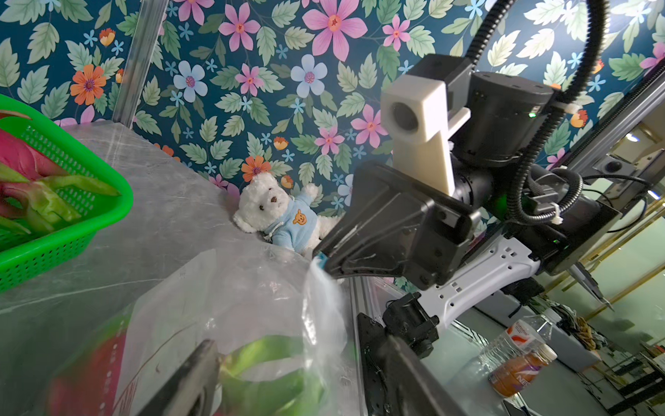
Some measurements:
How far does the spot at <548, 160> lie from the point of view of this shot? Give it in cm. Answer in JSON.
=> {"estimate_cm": 73}
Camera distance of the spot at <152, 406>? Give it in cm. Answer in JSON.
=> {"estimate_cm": 6}
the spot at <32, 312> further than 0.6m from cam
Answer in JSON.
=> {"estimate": false}
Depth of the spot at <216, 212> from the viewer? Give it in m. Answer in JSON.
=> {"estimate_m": 0.58}
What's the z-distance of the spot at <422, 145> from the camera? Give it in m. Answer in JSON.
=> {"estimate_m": 0.18}
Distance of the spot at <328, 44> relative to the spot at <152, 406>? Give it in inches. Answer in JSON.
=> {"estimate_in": 27}
